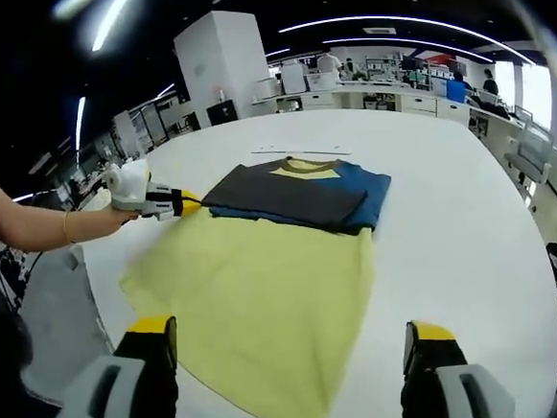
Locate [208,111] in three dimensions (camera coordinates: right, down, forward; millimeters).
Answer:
(-1015, -1427, 2576)

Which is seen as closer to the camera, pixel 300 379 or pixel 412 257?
pixel 300 379

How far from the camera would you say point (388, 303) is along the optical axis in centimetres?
15.9

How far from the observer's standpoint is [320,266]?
21.7 cm

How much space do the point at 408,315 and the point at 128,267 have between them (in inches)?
17.40

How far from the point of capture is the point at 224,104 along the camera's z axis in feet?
8.122

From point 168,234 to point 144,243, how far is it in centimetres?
6.8

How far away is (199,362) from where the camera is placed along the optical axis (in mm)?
148

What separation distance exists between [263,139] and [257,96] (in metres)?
2.263

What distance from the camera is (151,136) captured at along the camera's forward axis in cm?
518.0

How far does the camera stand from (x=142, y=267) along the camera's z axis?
0.290 metres

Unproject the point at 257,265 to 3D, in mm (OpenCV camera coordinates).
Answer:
(-26, 69, 241)

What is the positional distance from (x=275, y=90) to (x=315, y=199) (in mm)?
2654

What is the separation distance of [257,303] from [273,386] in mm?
91

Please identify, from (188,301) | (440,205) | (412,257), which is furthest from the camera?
(440,205)

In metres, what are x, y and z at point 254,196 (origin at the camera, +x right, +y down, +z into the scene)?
(-0.043, -0.024, 0.366)

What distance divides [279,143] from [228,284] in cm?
48.9

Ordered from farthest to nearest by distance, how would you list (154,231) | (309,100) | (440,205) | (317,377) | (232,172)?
(309,100) → (232,172) → (154,231) → (440,205) → (317,377)

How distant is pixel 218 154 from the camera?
2.269ft

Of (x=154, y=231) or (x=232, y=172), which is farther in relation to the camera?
(x=232, y=172)

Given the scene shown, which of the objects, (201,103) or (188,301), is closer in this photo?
(188,301)

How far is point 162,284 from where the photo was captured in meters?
0.247

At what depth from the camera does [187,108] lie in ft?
9.825
